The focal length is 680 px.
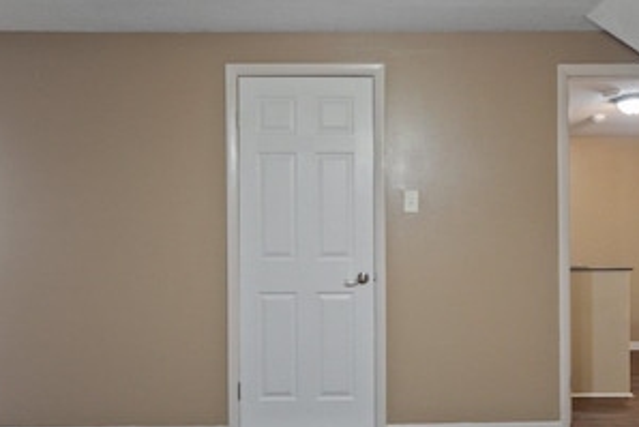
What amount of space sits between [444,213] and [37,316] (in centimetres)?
233

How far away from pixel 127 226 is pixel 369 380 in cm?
160

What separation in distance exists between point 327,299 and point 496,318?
0.96 meters

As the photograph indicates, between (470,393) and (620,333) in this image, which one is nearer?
(470,393)

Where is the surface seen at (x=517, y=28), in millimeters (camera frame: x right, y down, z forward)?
(1099, -1008, 3752)

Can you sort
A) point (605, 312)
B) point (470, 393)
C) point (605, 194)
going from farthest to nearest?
point (605, 194) → point (605, 312) → point (470, 393)

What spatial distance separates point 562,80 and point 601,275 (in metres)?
1.49

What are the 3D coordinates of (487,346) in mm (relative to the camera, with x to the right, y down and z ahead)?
(951, 749, 3725)

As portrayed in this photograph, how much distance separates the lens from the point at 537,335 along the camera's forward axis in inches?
146

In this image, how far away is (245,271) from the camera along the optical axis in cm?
387

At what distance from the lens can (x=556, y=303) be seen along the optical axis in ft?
12.2

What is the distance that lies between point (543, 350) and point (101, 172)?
265cm

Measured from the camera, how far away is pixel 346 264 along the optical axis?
151 inches

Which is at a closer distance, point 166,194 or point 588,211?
point 166,194

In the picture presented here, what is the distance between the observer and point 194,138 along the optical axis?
393 centimetres

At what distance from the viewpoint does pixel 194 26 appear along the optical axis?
12.7 ft

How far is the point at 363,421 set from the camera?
377 centimetres

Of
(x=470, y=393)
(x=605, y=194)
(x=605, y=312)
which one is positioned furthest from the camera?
(x=605, y=194)

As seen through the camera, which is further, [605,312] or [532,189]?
[605,312]

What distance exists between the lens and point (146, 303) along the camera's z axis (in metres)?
3.90

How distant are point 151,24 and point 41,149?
919 millimetres

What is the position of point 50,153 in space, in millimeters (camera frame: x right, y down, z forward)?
(-1461, -317, 3990)

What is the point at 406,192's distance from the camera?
382 centimetres
